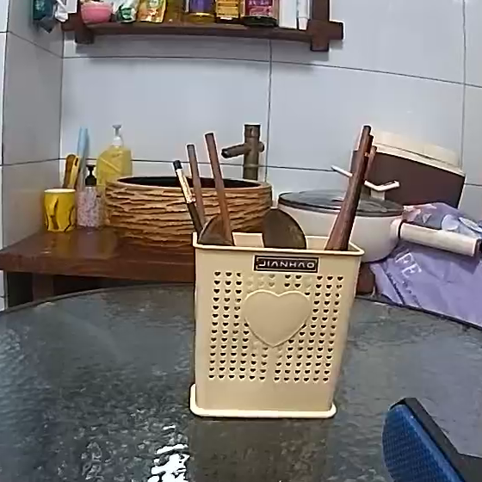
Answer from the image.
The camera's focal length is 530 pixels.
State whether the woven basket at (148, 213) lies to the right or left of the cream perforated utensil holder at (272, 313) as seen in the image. left
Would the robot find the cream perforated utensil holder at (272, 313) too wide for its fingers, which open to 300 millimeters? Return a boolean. false
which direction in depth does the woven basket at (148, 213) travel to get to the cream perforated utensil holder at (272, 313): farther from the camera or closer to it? closer
